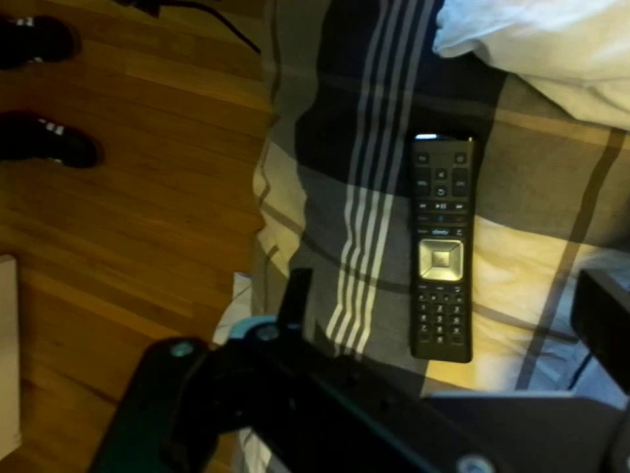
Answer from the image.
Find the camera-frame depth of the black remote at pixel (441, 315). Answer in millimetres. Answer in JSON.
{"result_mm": 381}

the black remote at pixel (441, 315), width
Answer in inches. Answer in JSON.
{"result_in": 1.6}

